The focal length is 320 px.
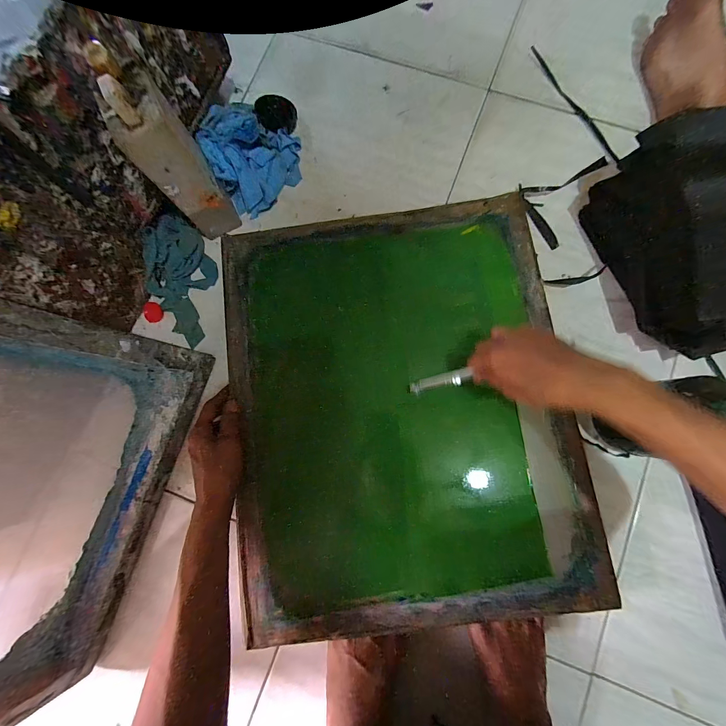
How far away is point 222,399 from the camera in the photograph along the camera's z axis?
42.9cm

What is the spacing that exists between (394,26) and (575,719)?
3.655 ft

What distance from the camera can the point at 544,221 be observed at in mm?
499

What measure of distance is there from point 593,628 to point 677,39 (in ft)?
2.896

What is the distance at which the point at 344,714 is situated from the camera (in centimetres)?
37.4

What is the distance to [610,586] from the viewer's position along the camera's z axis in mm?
369

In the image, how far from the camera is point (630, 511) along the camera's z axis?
44.5cm

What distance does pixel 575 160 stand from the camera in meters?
0.507

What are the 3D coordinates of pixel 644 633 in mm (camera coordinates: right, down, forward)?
(371, 356, 417)

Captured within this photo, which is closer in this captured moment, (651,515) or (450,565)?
(450,565)

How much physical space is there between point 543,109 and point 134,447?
819mm

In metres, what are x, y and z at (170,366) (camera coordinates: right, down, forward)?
(-0.253, 0.005, 0.418)

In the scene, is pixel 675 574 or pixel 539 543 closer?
pixel 539 543

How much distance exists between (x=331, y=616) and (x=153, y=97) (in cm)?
63.2

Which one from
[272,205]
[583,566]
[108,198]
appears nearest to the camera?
[583,566]

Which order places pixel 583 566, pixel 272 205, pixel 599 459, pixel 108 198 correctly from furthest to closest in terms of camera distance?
pixel 272 205
pixel 599 459
pixel 108 198
pixel 583 566

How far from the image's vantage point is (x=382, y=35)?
0.580m

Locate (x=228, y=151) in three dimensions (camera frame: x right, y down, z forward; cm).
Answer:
(-20.5, -32.2, 48.6)

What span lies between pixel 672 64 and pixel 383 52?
45.8cm

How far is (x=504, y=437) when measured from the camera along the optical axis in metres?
0.417

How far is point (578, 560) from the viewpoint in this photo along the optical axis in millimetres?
379

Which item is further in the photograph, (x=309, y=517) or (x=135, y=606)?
(x=135, y=606)

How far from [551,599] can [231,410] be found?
1.497ft
